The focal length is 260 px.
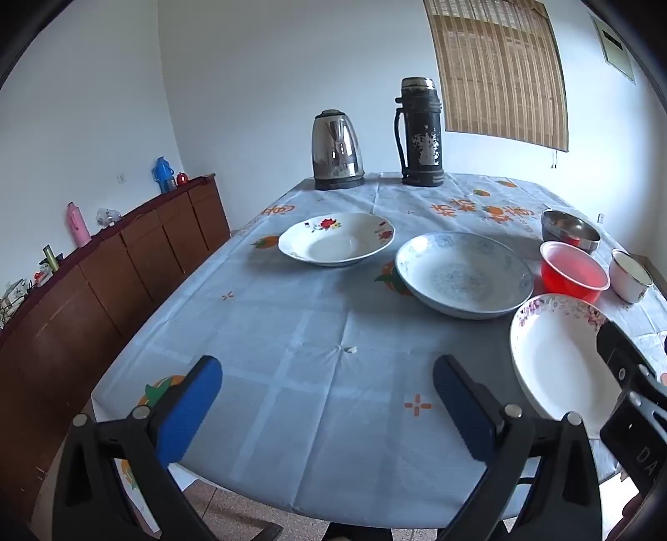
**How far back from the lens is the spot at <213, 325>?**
roughly 29.1 cm

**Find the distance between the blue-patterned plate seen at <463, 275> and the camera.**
roughly 29.4 cm

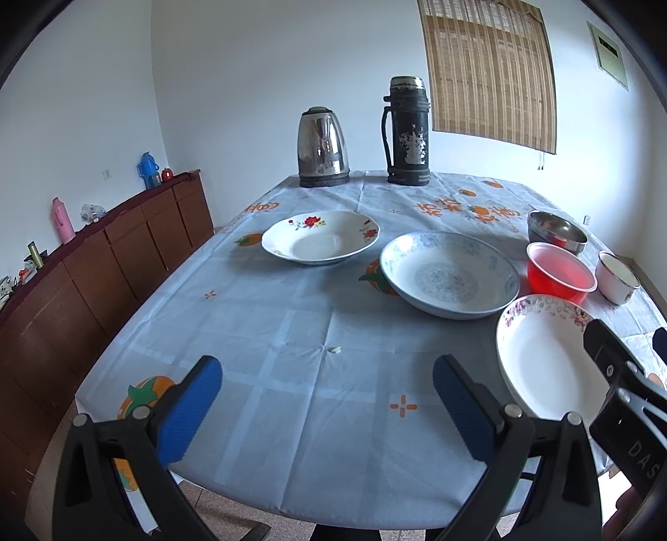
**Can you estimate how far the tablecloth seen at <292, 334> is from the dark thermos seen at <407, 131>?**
roughly 62.9 cm

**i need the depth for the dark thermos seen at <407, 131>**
roughly 58.4 cm

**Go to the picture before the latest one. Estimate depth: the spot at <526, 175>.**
roughly 145.9 cm

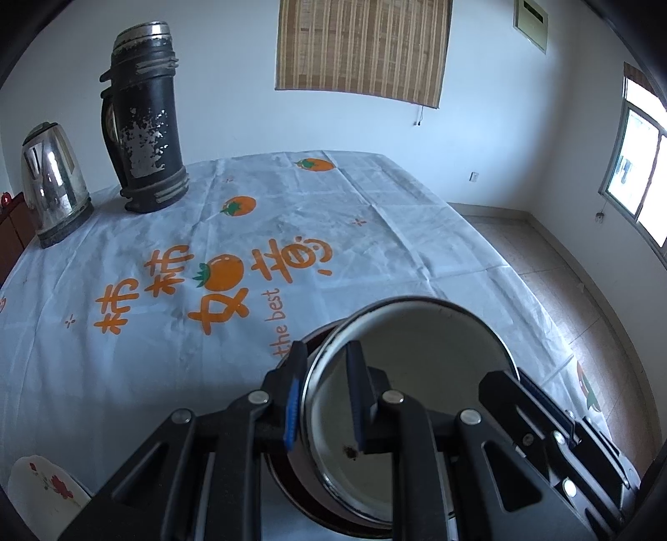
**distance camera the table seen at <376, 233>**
roughly 32.9 cm

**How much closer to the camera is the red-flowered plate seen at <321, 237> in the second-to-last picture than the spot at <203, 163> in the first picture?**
179.0 cm

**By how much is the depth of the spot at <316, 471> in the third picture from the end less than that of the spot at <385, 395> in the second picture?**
4.3 cm

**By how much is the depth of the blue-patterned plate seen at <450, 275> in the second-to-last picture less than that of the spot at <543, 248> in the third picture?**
177.3 cm

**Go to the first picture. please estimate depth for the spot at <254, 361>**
roughly 23.8 cm

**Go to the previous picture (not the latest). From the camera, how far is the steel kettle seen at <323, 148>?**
roughly 66.6 cm

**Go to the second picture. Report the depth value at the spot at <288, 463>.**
roughly 14.9 cm

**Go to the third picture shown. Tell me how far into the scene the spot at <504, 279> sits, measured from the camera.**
roughly 28.6 cm

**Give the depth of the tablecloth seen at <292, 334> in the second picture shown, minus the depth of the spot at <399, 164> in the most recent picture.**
-150.6 cm

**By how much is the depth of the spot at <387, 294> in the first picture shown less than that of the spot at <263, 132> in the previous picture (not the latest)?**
154.6 cm

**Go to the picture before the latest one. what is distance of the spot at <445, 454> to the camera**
roughly 13.9 cm

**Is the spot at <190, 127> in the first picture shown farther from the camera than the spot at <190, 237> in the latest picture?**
yes

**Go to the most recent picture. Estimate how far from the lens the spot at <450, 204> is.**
roughly 212.6 cm

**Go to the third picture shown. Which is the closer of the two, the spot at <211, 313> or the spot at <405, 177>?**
the spot at <211, 313>

